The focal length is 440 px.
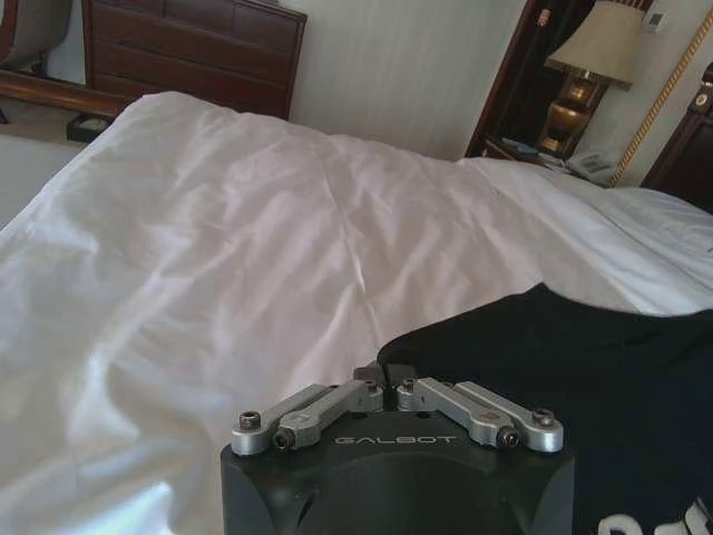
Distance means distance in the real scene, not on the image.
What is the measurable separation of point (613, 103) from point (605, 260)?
170.4 cm

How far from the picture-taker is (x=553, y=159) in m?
2.26

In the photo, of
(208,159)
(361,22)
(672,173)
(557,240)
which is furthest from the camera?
(361,22)

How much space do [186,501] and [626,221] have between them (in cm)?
128.1

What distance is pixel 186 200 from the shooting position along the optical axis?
0.77 m

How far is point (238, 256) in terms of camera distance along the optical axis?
2.169 feet

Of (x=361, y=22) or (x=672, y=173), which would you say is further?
(x=361, y=22)

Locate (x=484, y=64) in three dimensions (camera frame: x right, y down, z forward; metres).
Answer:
(0.959, -1.607, 3.336)

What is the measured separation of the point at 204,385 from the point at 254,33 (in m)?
2.58

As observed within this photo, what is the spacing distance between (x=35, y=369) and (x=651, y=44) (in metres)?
2.74

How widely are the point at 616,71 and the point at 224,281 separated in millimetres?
2264

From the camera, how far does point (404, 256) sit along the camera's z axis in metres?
0.82

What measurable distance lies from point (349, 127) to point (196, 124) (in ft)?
7.96

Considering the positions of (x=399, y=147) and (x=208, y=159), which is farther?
(x=399, y=147)

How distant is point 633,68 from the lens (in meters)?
2.11

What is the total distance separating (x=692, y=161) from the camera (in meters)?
1.86

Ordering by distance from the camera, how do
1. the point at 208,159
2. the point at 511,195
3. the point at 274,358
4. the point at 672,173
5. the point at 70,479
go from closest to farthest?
the point at 70,479
the point at 274,358
the point at 208,159
the point at 511,195
the point at 672,173

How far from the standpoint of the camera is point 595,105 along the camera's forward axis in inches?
94.92

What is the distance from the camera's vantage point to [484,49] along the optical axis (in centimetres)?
327.4

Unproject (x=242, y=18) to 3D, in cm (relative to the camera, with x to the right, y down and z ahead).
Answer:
(-65.1, -143.5, 244.2)

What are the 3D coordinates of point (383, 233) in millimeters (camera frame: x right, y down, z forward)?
(51, -81, 881)

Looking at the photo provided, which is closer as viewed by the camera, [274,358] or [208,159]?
[274,358]

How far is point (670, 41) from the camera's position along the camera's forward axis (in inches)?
80.39
